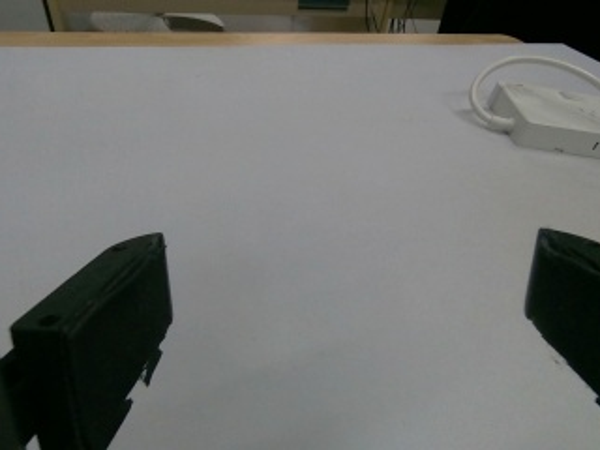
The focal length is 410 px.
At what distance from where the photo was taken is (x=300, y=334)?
188mm

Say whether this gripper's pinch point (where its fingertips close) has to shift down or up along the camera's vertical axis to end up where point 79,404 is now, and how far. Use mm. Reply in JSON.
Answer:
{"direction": "down", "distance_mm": 19}

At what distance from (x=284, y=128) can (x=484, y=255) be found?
173 mm

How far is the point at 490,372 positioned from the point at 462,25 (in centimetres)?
117.3

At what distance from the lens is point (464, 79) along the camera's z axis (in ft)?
1.496

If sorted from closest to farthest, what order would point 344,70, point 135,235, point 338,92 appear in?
point 135,235, point 338,92, point 344,70

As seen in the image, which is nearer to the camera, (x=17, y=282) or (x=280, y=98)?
(x=17, y=282)

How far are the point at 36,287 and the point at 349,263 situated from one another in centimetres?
15.3

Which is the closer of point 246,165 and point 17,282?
point 17,282

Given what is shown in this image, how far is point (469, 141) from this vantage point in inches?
13.74

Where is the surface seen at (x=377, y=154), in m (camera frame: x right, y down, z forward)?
(0.060, -0.054, 0.312)

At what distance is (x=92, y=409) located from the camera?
0.211 ft

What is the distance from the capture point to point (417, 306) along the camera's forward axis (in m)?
0.210

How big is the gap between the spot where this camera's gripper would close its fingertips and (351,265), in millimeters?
113

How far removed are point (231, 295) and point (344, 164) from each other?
140 mm

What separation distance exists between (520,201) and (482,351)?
145 millimetres

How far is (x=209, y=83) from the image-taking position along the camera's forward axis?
0.356 metres

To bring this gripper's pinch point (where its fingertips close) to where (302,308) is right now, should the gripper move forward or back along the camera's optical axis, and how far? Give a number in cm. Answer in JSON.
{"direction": "forward", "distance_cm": 8.5}

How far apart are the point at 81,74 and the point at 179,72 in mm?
78

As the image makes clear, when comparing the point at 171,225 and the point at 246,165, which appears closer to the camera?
the point at 171,225

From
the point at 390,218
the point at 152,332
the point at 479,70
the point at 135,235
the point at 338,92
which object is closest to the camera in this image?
the point at 152,332

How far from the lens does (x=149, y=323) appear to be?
0.263 ft

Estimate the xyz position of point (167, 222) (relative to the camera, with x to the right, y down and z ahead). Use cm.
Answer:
(-7.4, -0.2, 22.9)

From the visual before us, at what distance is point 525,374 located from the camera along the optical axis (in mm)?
188

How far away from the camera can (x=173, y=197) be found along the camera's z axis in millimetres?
244

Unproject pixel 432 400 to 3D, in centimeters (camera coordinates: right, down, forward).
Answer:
(5.7, 7.5, 17.3)

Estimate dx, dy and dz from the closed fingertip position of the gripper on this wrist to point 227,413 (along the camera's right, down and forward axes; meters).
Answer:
(-0.039, 0.066, 0.044)
